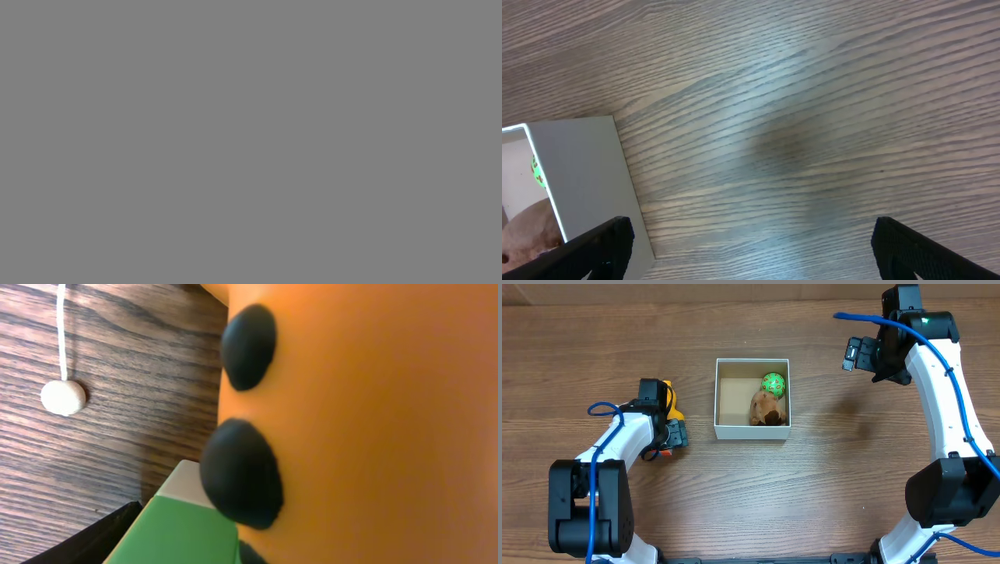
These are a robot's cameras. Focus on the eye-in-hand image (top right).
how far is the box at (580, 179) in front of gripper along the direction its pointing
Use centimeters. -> Roughly 11.6 centimeters ahead of the tips.
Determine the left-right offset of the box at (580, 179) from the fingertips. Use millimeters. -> 152 millimeters to the left or so.
